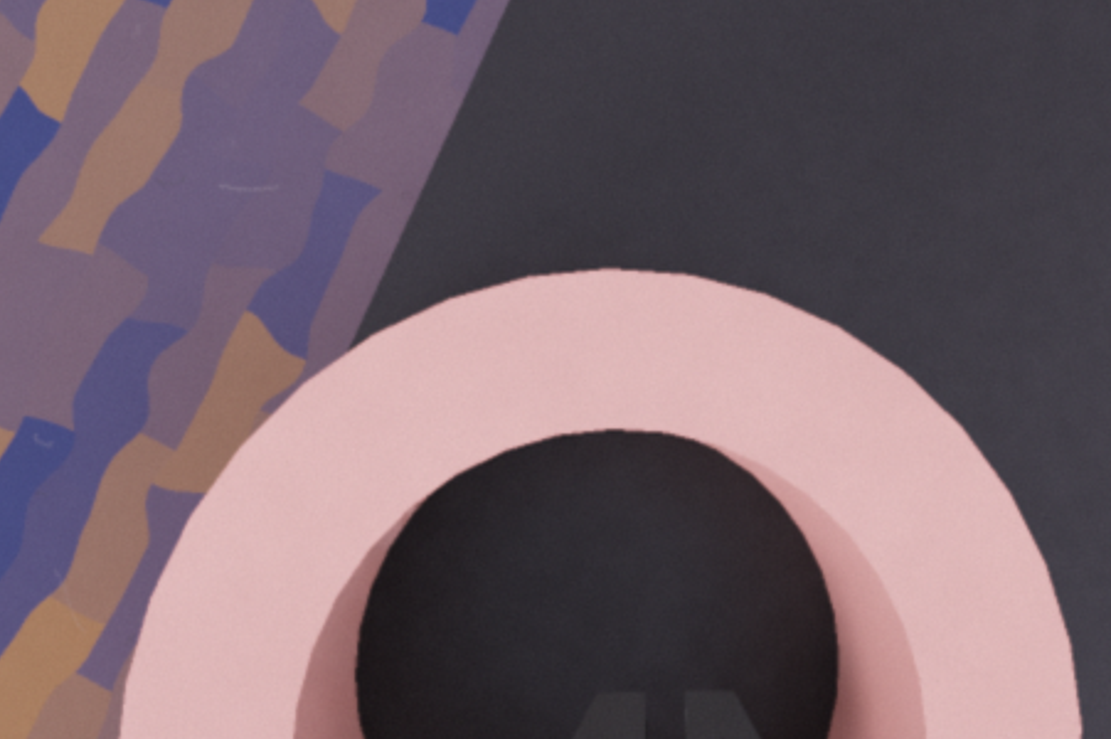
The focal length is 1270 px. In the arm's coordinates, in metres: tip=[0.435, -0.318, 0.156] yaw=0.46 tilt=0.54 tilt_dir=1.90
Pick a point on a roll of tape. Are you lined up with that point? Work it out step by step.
Roll of tape: at (594, 353)
Going straight down, the gripper lands at: (618, 584)
Error right in the image ≈ -0.005 m
Error up in the image ≈ 0.035 m
Image right, in the arm's axes = (cos(yaw), sin(yaw)) = (cos(0.46), sin(0.46)) = (0.896, 0.444)
Image up, in the arm's axes = (-sin(yaw), cos(yaw)) = (-0.444, 0.896)
Move = error right · image right + error up · image up = -0.005 · (0.896, 0.444) + 0.035 · (-0.444, 0.896) = (-0.020, 0.029) m
Goal = tip + move = (0.435, -0.318) + (-0.020, 0.029) = (0.415, -0.289) m
Length of the move = √((-0.020)² + 0.029²) = 0.035 m
Lined up (within 0.02 m)? 0.035 ≥ 0.02, so no
